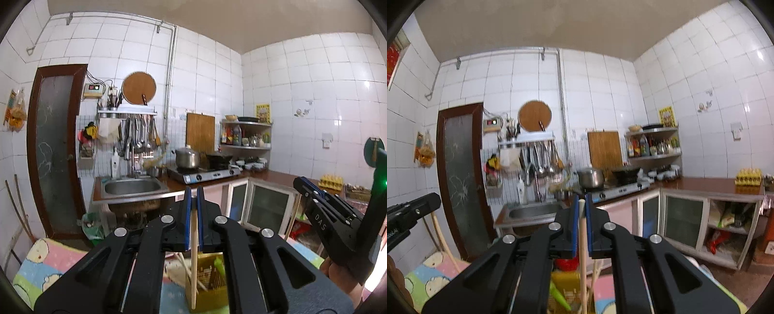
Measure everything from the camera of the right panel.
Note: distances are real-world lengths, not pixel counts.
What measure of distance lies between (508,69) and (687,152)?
2425 mm

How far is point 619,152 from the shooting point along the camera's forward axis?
6.043ft

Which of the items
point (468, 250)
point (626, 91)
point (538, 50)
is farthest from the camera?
point (626, 91)

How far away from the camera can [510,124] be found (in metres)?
1.383

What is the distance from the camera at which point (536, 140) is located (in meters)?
1.437

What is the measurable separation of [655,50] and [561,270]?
2.987 m

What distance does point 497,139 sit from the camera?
1363mm

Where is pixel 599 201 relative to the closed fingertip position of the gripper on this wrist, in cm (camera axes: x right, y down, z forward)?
(14.8, 31.4, 104.4)

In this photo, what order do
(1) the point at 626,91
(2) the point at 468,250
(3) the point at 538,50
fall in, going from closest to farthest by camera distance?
(2) the point at 468,250
(3) the point at 538,50
(1) the point at 626,91

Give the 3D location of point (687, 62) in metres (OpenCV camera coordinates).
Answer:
(1.331, -1.198, 1.210)

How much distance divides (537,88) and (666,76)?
5.652 ft

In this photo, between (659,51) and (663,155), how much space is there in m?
1.540

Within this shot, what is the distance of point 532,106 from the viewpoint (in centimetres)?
149.2

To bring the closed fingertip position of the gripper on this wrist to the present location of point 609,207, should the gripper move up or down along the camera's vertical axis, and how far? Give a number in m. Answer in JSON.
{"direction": "down", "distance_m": 0.349}

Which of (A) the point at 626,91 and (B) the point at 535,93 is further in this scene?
(A) the point at 626,91

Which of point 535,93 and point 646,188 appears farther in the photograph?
point 535,93

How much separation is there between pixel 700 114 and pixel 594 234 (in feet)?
6.239

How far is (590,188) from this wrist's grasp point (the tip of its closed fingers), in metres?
1.219

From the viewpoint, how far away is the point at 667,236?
4.104 ft

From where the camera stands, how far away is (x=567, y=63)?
169.1cm

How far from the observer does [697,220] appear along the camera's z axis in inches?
36.15

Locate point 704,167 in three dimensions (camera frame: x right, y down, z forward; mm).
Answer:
(1440, 113, 1298)

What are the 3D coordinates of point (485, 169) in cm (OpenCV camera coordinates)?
(-97.6, 11.1, 129.6)

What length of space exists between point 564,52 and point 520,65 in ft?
2.109

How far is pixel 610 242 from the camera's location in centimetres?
7.0

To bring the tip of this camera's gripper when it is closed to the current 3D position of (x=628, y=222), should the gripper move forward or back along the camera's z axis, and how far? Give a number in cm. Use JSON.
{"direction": "forward", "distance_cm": 113.4}
